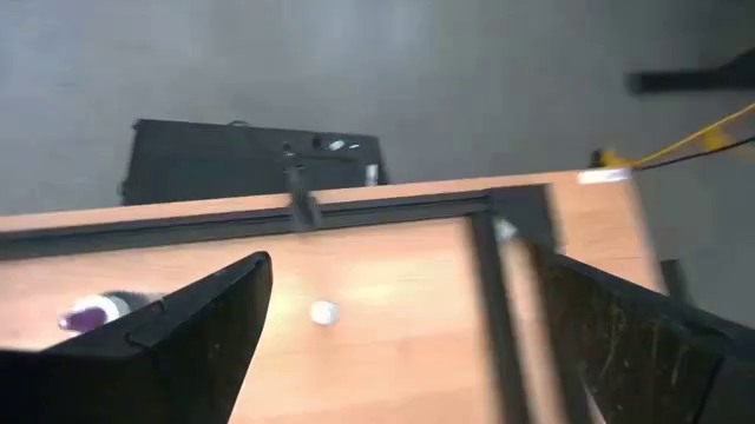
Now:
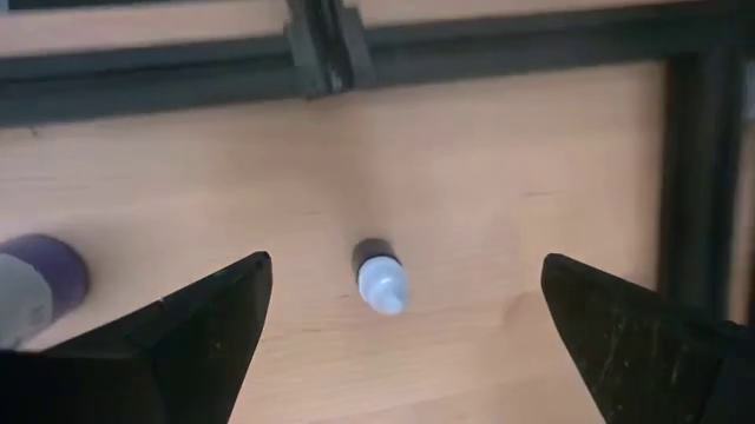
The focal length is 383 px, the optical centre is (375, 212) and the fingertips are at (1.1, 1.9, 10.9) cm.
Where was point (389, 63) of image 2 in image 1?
[330, 217]
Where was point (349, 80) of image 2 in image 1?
[312, 224]
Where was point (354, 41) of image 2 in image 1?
[314, 209]
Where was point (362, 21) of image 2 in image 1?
[319, 201]
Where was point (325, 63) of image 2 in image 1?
[302, 217]
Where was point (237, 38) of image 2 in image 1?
[268, 209]
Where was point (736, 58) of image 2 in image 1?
[489, 214]
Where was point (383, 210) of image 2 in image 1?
[331, 286]
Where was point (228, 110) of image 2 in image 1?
[261, 238]
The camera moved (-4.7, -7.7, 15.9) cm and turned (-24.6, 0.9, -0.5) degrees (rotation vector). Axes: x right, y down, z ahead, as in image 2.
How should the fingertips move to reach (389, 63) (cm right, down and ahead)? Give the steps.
In image 1: (330, 217)
Lens distortion: small
Without the rotation = (330, 217) rotated by (24.6, -0.9, 0.5) degrees = (320, 42)
Shift in x = 320 - 389 = -69 px
Pixels from centre = 320 - 375 = -55 px
Depth = (focal length × move right - pixels from centre × move ahead) / shift = (383 × (-4.7) - (-55) × 15.9) / (-69) = (-1800.1 - (-874.5)) / (-69) = -925.6 / (-69) = 13.4 cm
Right of the camera = (x - centre x) × depth / focal length = (389 - 375) × 13.4 / 383 = 0.5 cm
Down from the camera = (y - centre y) × depth / focal length = (63 - 212) × 13.4 / 383 = -5.2 cm
Offset = (right, down, depth) - fingertips = (0.5, -5.2, 13.4) - (1.1, 1.9, 10.9) = (-0.6, -7.1, 2.5) cm
Would closing now pinch that exact spot? no
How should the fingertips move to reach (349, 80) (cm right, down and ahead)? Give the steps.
In image 1: (312, 224)
Lens distortion: small
Without the rotation = (312, 224) rotated by (24.6, -0.9, 0.5) degrees = (301, 50)
Shift in x = 301 - 349 = -48 px
Pixels from centre = 301 - 375 = -74 px
Depth = (focal length × move right - pixels from centre × move ahead) / shift = (383 × (-4.7) - (-74) × 15.9) / (-48) = (-1800.1 - (-1176.6)) / (-48) = -623.5 / (-48) = 13.0 cm
Right of the camera = (x - centre x) × depth / focal length = (349 - 375) × 13.0 / 383 = -0.9 cm
Down from the camera = (y - centre y) × depth / focal length = (80 - 212) × 13.0 / 383 = -4.5 cm
Offset = (right, down, depth) - fingertips = (-0.9, -4.5, 13.0) - (1.1, 1.9, 10.9) = (-2.0, -6.4, 2.1) cm
Would closing now pinch that exact spot? no
